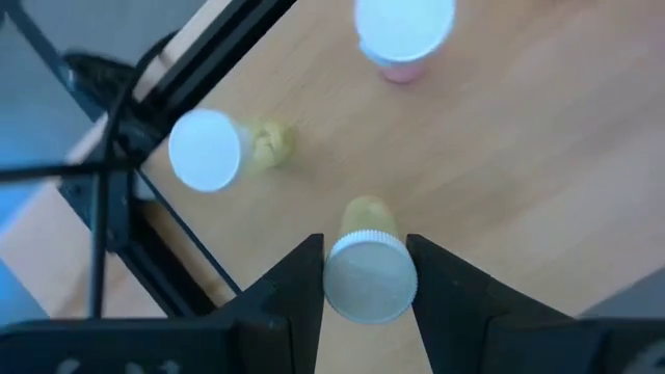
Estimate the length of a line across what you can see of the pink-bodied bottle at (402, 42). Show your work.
Actual size ≈ 2.3 cm
Endpoints: (360, 42), (444, 42)
Apparent size = 444 - 360 = 84 px
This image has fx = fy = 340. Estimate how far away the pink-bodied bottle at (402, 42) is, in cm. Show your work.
Depth = focal length · actual size / apparent size = 340 · 2.3 / 84 = 9.3 cm
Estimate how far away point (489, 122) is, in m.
0.149
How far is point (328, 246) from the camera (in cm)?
17.4
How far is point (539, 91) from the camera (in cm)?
14.3
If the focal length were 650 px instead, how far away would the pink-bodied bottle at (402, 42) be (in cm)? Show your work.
Depth = focal length · actual size / apparent size = 650 · 2.3 / 84 = 17.8 cm
